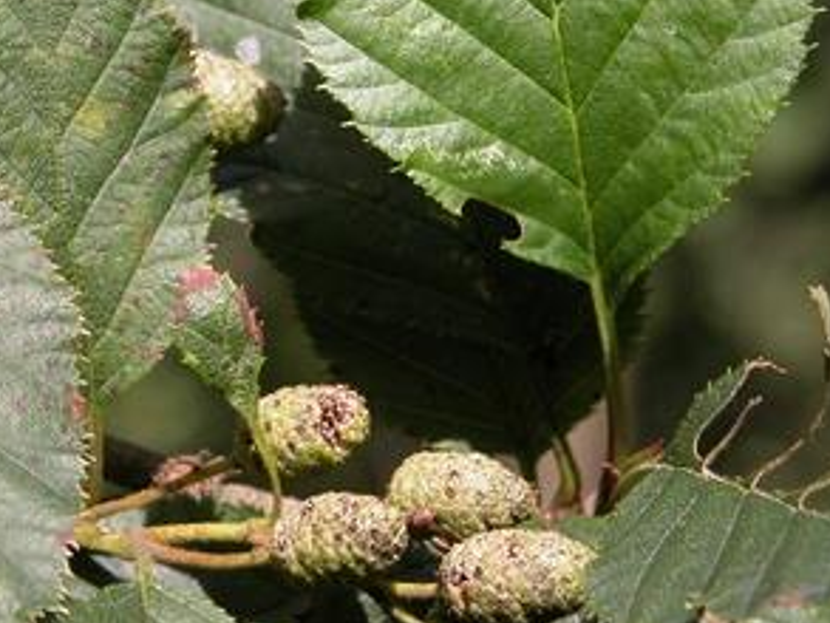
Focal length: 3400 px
- How long would the green alder cone at pixel x=460, y=494 be if I held it up to a ruler? [millimeters] Number only.
= 14
